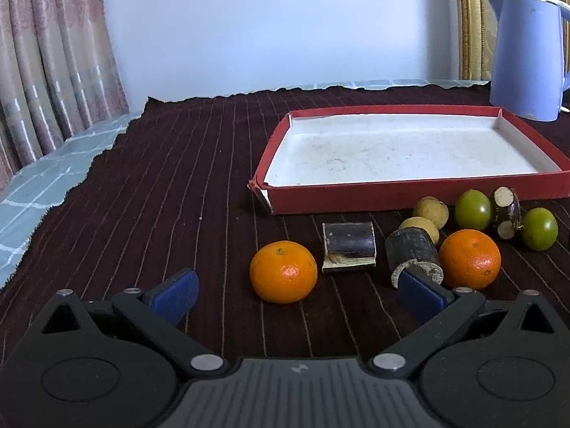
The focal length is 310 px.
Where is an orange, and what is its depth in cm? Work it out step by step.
Location: (282, 269)
Edges: (250, 279), (316, 265)
Span in the image = √((316 - 250)² + (279 - 265)²) = 67 px
Actual span ≈ 4.0 cm
Depth = focal length × actual span / span in the image = 310 × 4.0 / 67 = 18.5 cm
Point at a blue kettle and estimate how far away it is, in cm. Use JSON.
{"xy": [529, 79], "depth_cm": 39.5}
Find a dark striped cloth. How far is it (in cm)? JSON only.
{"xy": [167, 201], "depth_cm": 30.9}
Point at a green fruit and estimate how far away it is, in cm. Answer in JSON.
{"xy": [541, 228], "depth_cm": 17.7}
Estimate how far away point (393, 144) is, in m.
0.362
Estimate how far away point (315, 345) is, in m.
0.154
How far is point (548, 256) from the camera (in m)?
0.179
